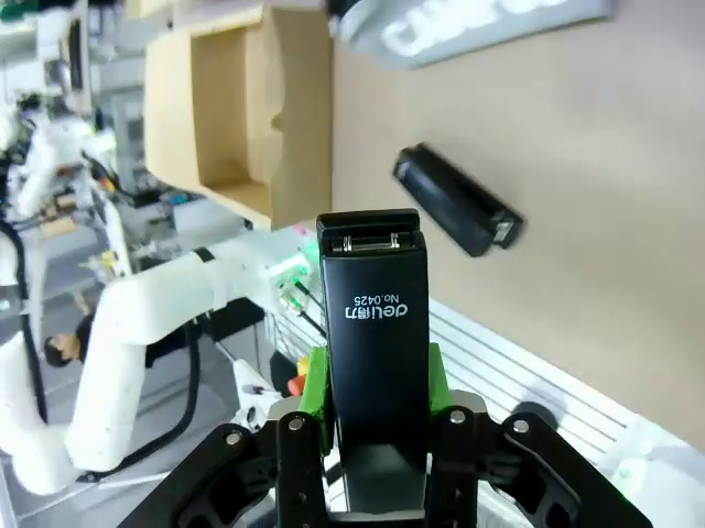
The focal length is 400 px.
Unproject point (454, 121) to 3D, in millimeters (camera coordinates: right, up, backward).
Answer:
(87, 129, -321)

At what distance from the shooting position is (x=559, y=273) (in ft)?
0.975

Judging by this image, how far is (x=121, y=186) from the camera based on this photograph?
1.758 metres

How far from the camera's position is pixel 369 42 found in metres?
0.283

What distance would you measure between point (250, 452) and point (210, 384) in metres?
3.680

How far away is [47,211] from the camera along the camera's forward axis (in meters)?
2.129

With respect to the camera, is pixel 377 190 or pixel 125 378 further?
pixel 125 378

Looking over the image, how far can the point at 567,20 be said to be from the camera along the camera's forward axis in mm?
205

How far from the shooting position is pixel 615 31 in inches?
7.76

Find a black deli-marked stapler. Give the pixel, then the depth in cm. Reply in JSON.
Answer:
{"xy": [373, 286], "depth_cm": 9.9}

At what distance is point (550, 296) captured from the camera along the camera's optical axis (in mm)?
310

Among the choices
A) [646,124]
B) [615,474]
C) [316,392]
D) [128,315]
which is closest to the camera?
[316,392]

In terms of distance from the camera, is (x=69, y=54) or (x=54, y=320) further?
(x=54, y=320)

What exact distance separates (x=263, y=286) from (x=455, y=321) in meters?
0.363

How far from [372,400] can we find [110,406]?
24.23 inches

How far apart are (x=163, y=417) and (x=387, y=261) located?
3.763 meters

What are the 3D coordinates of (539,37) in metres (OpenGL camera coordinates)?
(0.138, 0.174, -0.240)

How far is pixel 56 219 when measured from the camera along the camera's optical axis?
2071 millimetres
